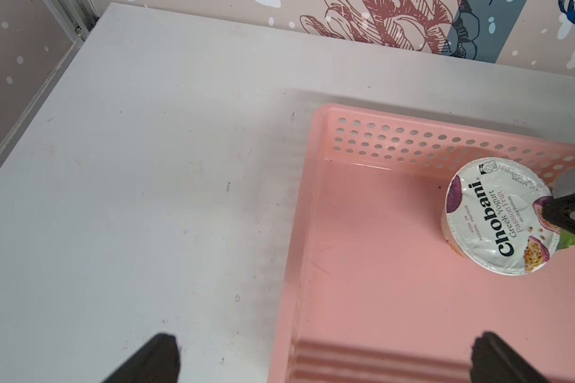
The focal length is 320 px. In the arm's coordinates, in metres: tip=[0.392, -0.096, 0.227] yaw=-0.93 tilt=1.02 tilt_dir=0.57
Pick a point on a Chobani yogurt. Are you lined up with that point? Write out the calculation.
Chobani yogurt: pixel (496, 228)
Going straight down, the gripper lands at: (299, 361)
Offset right in the picture: about 0.168 m
Offset up in the picture: about 0.094 m
Picture right, in the arm's axes = (cos(yaw), sin(yaw)) = (cos(-0.93), sin(-0.93)) = (0.598, -0.802)
Picture up, in the arm's axes = (-sin(yaw), cos(yaw)) = (0.802, 0.598)
Move = offset right * picture right + offset up * picture up = 0.168 * (0.598, -0.802) + 0.094 * (0.802, 0.598) = (0.176, -0.079) m
Target = tip + move = (0.392, -0.096) + (0.176, -0.079) = (0.568, -0.175) m
Distance to move = sqrt(0.176^2 + (-0.079)^2) = 0.193 m
Lined up (within 0.02 m)? 0.193 >= 0.02, so no
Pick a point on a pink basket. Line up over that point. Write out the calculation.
Pink basket: pixel (389, 305)
Going straight down, the gripper lands at: (299, 361)
Offset right in the picture: about 0.084 m
Offset up in the picture: about 0.044 m
Picture right, in the arm's axes = (cos(yaw), sin(yaw)) = (cos(-0.93), sin(-0.93)) = (0.598, -0.802)
Picture up, in the arm's axes = (-sin(yaw), cos(yaw)) = (0.802, 0.598)
Move = offset right * picture right + offset up * picture up = 0.084 * (0.598, -0.802) + 0.044 * (0.802, 0.598) = (0.086, -0.041) m
Target = tip + move = (0.392, -0.096) + (0.086, -0.041) = (0.478, -0.137) m
Distance to move = sqrt(0.086^2 + (-0.041)^2) = 0.095 m
Already lined up (within 0.02 m)? 0.095 >= 0.02, so no
